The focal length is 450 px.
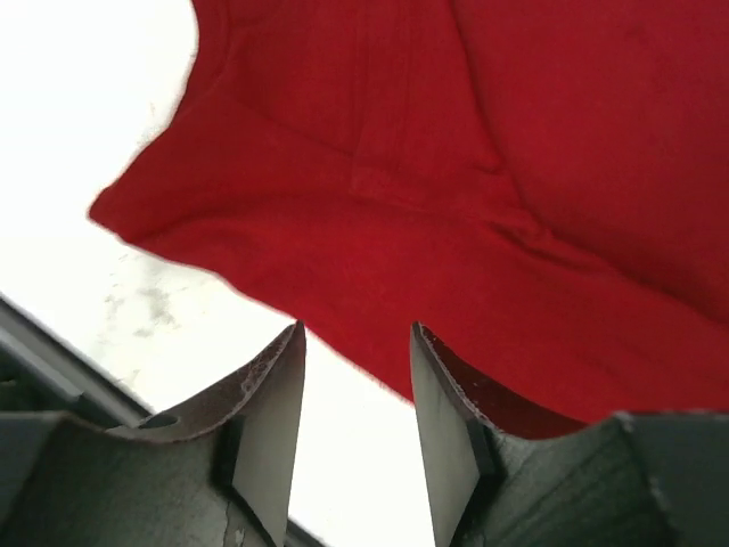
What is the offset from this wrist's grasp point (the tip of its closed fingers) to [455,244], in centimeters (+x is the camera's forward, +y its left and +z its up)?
(10.8, -5.5, 3.8)

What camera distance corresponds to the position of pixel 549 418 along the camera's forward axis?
74 millimetres

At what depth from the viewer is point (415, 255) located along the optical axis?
26.3cm

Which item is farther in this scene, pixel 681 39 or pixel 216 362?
pixel 216 362

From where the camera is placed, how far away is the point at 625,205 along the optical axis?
234 mm

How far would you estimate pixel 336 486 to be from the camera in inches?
11.97

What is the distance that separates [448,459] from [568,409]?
20.0cm

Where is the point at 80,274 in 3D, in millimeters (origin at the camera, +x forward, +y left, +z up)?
(335, 214, 0)

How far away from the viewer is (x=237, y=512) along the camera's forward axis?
6.9 centimetres

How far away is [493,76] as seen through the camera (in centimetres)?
24.1

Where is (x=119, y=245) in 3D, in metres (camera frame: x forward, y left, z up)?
(0.323, 0.178, 0.021)

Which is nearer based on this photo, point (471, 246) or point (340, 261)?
point (471, 246)

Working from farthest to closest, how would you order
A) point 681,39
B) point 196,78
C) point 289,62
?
point 196,78 > point 289,62 > point 681,39

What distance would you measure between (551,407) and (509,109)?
169mm

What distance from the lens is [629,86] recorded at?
8.91 inches

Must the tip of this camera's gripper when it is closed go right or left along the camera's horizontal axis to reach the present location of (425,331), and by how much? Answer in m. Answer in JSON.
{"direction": "right", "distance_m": 0.021}

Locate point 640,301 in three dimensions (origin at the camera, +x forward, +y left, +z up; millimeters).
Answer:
(237, -149, -14)

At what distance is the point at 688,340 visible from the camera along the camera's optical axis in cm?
23.4

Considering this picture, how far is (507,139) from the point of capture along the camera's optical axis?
24.3 cm

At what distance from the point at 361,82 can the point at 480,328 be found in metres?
0.16

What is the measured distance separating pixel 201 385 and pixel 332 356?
0.344 ft

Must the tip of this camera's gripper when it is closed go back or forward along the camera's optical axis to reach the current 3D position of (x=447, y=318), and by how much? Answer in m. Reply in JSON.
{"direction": "forward", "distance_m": 0.115}

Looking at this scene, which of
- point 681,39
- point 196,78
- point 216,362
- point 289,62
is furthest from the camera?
point 216,362

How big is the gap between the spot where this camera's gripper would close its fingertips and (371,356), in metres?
0.13

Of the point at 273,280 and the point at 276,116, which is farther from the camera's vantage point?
the point at 273,280

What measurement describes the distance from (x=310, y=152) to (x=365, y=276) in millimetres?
82

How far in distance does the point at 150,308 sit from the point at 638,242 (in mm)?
316
